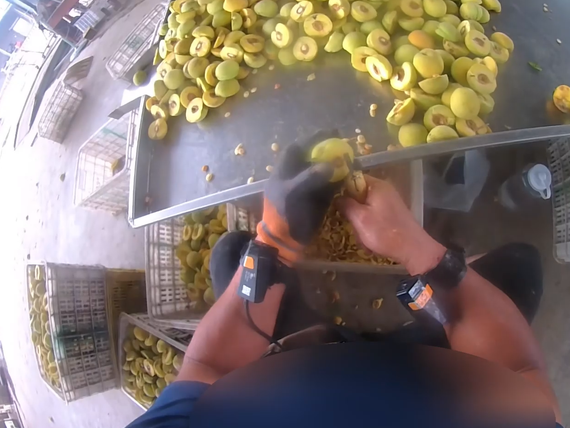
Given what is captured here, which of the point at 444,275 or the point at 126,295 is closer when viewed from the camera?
the point at 444,275

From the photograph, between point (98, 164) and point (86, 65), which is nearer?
point (98, 164)

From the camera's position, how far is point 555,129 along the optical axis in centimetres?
34.8

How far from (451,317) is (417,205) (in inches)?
14.31

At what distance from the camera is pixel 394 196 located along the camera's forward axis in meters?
0.323

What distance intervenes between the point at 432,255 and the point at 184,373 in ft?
1.168

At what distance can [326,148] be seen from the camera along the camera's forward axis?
343 mm

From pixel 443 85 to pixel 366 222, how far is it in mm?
331

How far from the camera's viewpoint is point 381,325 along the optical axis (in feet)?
2.668

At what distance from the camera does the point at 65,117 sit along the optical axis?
1.903 m

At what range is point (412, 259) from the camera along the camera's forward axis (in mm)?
299

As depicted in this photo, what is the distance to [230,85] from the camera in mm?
637

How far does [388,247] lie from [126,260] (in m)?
1.258

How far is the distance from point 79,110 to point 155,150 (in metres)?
2.081

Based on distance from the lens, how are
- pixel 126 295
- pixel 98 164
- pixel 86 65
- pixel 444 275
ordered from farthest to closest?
pixel 86 65 → pixel 98 164 → pixel 126 295 → pixel 444 275

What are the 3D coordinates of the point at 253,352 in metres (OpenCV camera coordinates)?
(-0.048, 0.193, 0.363)

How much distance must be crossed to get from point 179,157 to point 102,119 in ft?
4.854

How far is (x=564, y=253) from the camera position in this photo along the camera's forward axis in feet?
1.909

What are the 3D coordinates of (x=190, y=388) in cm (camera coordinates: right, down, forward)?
(-11.2, 19.4, 26.4)

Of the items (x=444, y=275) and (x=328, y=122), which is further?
(x=328, y=122)

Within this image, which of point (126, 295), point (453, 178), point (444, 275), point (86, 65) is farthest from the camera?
point (86, 65)

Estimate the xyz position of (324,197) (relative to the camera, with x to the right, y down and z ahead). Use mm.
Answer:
(50, -21, 363)

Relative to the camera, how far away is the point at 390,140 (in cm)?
52.1
